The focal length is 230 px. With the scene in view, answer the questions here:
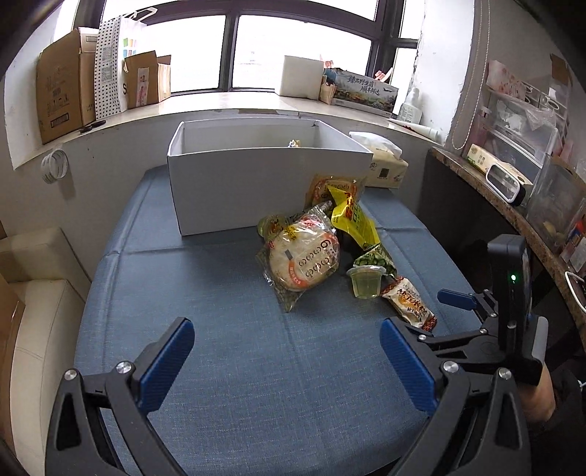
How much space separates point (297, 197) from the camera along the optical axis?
314 mm

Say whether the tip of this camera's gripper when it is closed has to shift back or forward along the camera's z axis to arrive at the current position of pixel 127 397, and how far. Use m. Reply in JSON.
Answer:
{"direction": "back", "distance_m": 0.083}

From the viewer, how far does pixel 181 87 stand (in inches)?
28.37

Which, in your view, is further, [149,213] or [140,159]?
[140,159]

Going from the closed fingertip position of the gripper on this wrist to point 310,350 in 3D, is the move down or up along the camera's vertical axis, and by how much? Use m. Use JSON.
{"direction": "down", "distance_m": 0.060}

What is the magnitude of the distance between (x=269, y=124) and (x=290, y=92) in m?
0.474

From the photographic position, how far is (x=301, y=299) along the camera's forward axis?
0.821ft

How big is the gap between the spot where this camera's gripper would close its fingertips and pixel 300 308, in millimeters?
114

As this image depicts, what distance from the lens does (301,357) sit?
0.200 metres

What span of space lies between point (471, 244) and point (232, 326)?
4.535ft

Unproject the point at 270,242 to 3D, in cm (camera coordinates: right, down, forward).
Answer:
(-2.2, -1.4, 26.8)

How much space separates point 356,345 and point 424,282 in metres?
0.159

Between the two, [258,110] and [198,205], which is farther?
[258,110]

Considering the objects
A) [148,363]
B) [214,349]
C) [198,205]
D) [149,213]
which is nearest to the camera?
[148,363]

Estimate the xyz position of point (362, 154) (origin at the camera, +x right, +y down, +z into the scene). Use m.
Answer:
(0.108, -0.146, 0.295)

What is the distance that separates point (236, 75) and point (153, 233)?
2.971 feet

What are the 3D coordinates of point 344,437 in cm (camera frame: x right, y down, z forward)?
(4.9, 16.1, 14.5)

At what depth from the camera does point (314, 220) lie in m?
0.253

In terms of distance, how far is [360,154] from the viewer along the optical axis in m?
0.295

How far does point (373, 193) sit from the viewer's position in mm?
466

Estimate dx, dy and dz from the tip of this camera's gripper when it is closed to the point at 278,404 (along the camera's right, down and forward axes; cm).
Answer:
(-0.8, 9.6, 3.4)

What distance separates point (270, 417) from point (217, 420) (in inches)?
1.80

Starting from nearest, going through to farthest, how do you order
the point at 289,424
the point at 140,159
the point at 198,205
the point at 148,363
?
1. the point at 148,363
2. the point at 289,424
3. the point at 198,205
4. the point at 140,159

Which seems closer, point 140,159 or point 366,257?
point 366,257

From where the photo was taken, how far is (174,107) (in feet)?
1.485

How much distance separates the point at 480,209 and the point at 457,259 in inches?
13.23

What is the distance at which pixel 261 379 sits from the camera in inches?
7.08
